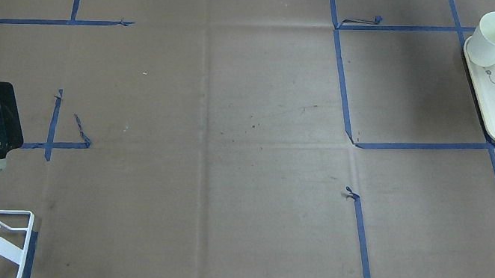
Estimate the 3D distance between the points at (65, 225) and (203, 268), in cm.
21.7
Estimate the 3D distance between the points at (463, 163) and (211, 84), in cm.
44.2
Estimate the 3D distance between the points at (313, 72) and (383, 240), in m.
0.305
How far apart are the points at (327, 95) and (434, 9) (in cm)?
29.7
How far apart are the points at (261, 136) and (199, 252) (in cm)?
21.1
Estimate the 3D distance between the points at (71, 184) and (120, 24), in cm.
30.3
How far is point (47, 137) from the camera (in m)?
0.850
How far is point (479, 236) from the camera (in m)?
0.801
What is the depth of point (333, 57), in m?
0.950
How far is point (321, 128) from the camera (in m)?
0.876
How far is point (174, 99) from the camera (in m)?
0.892
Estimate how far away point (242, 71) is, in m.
0.930
